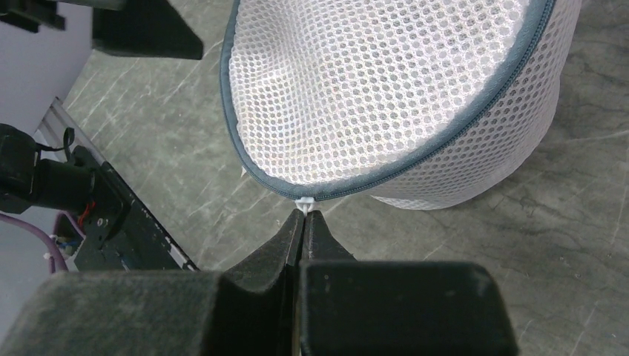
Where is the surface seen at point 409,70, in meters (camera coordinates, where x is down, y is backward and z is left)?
(-0.043, -0.128, -0.036)

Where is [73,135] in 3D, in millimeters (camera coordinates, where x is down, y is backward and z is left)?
(-63, -485, 376)

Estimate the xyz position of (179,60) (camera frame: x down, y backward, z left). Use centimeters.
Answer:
(-16.3, -45.0, 19.9)

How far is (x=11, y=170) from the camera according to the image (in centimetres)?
35.1

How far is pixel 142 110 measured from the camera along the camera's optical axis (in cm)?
46.0

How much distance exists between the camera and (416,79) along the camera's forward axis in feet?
0.41

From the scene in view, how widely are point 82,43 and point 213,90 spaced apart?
0.41m

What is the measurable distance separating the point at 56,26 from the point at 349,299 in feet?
0.89

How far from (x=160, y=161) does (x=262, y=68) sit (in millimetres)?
294

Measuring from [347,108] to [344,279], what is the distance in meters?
0.11

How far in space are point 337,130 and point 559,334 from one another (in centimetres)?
17.4

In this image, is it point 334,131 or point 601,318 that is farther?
point 601,318

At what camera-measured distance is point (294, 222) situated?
12.3 cm

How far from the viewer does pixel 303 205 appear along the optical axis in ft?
0.45

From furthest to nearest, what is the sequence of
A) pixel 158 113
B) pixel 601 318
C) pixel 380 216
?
pixel 158 113 > pixel 380 216 > pixel 601 318

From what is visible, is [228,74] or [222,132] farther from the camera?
[222,132]

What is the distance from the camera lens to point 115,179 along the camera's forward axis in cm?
44.4

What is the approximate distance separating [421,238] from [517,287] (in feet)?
0.21

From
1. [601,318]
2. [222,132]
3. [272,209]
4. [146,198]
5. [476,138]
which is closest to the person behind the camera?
[476,138]

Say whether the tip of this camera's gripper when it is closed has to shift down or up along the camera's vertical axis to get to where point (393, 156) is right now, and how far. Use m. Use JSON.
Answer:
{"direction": "up", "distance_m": 0.027}

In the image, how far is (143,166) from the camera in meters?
0.42

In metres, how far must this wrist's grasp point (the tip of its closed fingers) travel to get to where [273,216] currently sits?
0.15

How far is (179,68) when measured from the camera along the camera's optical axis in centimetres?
44.4

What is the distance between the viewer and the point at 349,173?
0.13 meters

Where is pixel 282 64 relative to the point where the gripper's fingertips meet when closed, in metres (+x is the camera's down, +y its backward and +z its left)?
(-0.076, -0.017, 0.014)

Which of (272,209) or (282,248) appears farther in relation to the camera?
(272,209)

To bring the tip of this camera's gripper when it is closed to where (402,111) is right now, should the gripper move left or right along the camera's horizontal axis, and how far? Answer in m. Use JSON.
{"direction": "right", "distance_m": 0.038}
